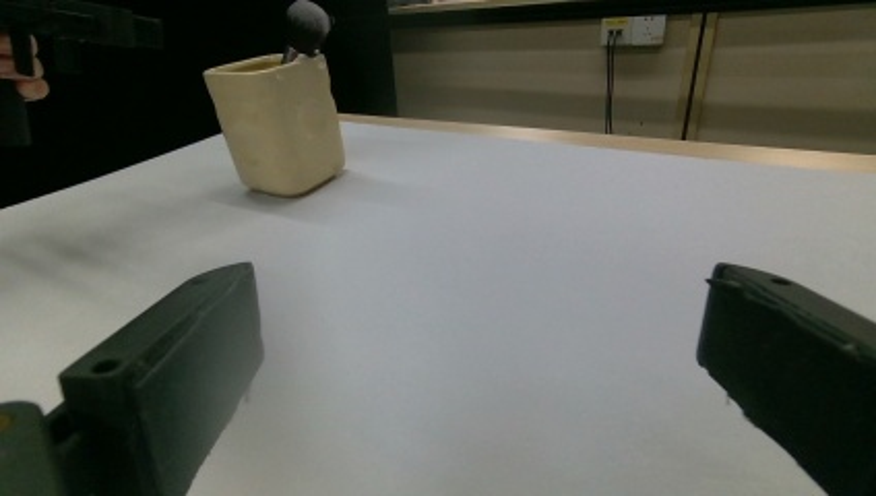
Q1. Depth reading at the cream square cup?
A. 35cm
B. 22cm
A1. A. 35cm

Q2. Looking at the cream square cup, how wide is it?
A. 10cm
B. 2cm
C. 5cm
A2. A. 10cm

